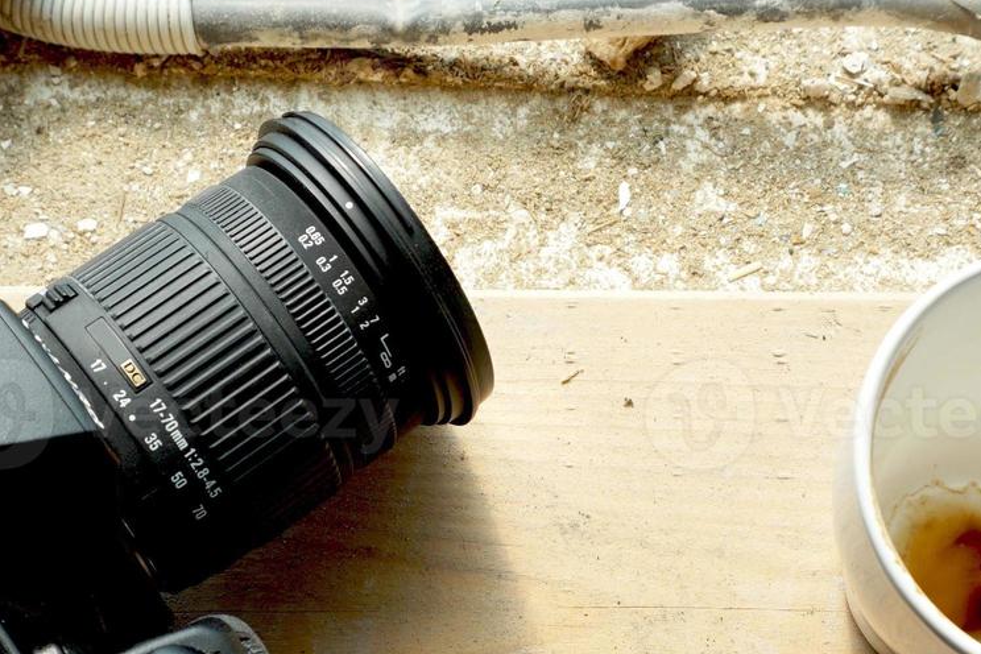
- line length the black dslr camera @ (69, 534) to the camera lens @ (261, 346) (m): 0.059
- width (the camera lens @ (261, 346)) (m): 0.073
